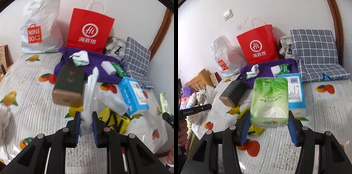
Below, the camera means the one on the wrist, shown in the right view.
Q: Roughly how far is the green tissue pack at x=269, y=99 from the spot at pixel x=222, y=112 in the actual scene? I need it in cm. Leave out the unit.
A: 33.3
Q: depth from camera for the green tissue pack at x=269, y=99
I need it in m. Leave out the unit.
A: 0.114
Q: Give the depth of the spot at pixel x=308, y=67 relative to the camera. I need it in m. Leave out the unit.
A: 0.361
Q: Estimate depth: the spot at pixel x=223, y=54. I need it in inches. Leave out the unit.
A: 19.4
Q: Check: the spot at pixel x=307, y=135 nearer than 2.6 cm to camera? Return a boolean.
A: False
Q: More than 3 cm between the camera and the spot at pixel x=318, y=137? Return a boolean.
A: True
